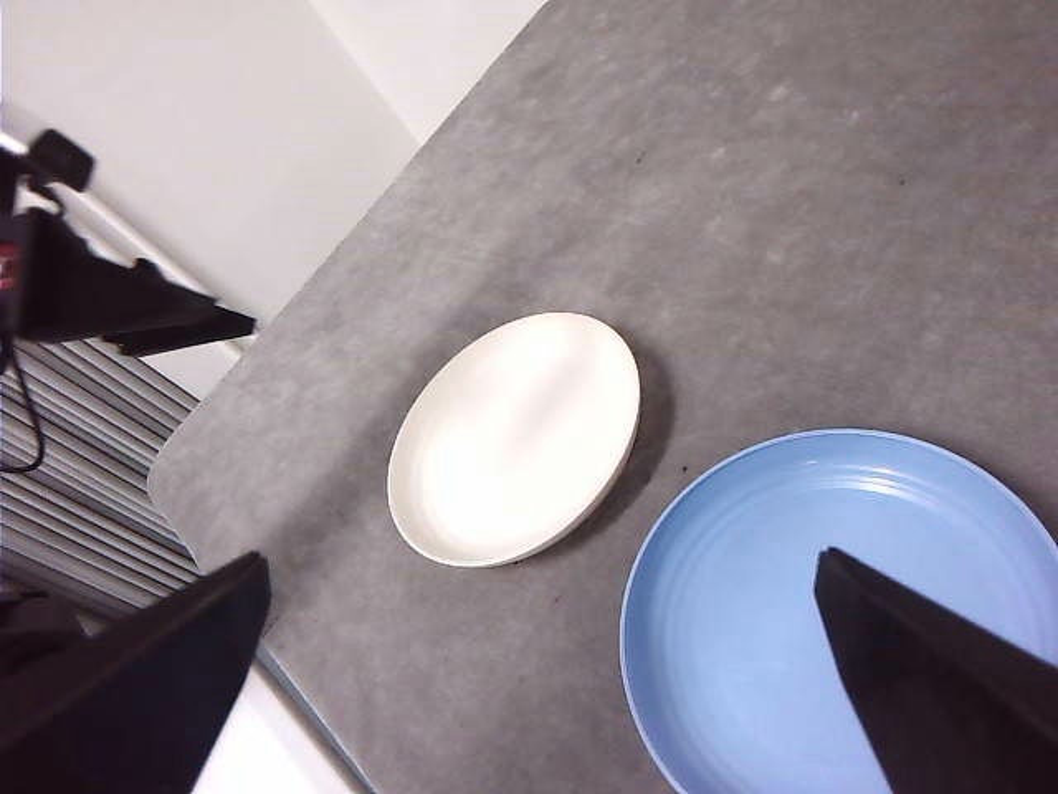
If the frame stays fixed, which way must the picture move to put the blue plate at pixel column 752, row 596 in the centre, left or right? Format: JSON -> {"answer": "left"}
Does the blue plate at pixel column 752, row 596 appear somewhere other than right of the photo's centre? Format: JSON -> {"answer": "no"}
